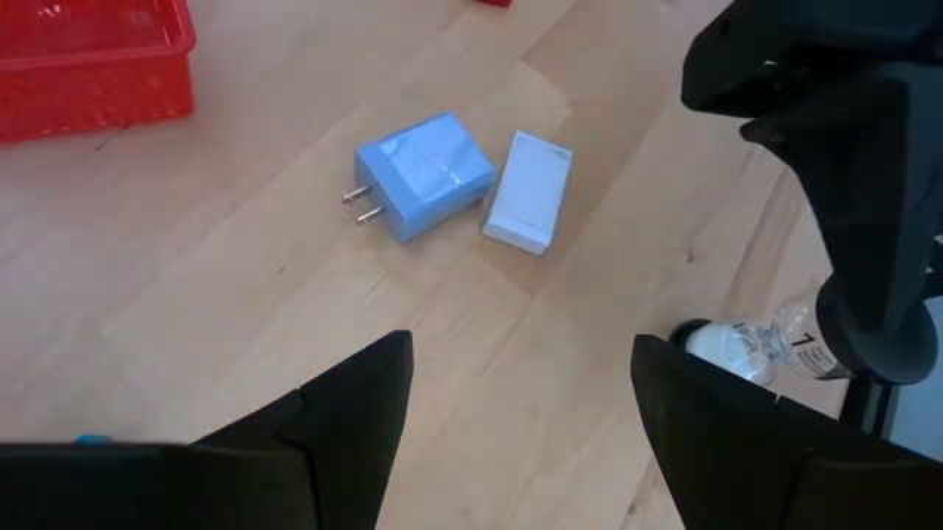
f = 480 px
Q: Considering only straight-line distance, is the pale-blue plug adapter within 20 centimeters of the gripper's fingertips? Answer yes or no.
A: Yes
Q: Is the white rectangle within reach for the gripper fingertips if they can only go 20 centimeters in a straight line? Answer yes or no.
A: Yes
